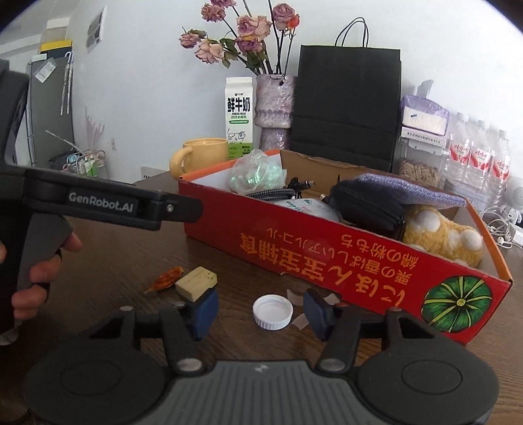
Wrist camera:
Suppose the picture is spun 180°: on which side of the white bottle cap at column 271, row 310 does the beige block at column 191, row 286 land, left or right? Return JSON. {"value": "right"}
Which side of the beige block at column 191, row 286 needs a block so the white bottle cap at column 271, row 310 can't slide sideways into it, right or left, from the camera's view? Return JSON. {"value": "right"}
